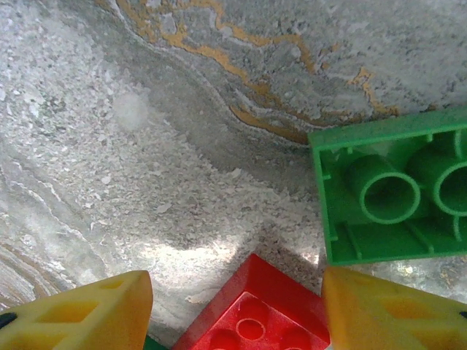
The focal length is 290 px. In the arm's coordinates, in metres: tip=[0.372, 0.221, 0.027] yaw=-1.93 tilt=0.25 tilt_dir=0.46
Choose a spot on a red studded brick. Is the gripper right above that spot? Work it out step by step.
Red studded brick: at (252, 317)
Going straight down, the gripper lands at: (237, 283)
Offset right in the image ≈ 0.006 m
Offset up in the image ≈ -0.003 m
Image right, in the arm's axes = (cos(yaw), sin(yaw)) = (cos(-1.93), sin(-1.93)) = (-0.352, -0.936)
Image up, in the arm's axes = (-sin(yaw), cos(yaw)) = (0.936, -0.352)
Move = offset right × image right + offset up × image up = 0.006 × (-0.352, -0.936) + (-0.003) × (0.936, -0.352) = (-0.005, -0.005) m
Goal = tip + move = (0.372, 0.221) + (-0.005, -0.005) = (0.367, 0.216) m
Length of the move = √((-0.005)² + (-0.005)²) = 0.007 m
Lined up (within 0.02 m)? 0.007 < 0.02, so yes
